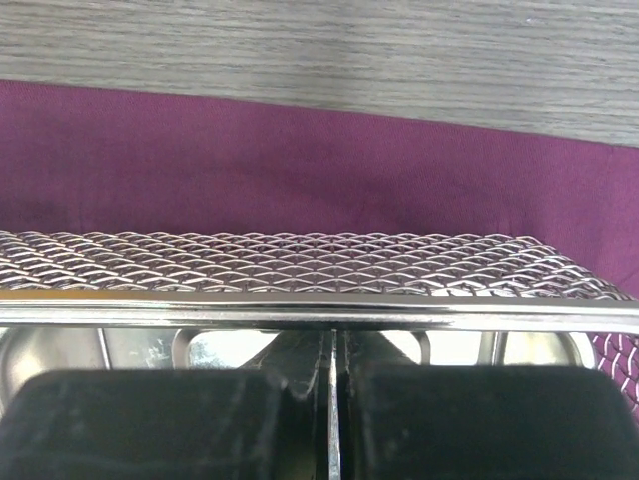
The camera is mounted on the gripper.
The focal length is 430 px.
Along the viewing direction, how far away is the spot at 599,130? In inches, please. 5.4 in
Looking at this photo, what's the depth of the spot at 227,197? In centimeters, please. 14.7 cm
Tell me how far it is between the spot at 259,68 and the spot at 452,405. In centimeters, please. 12.5 cm
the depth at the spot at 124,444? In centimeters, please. 3.1 cm
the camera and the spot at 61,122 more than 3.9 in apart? Yes
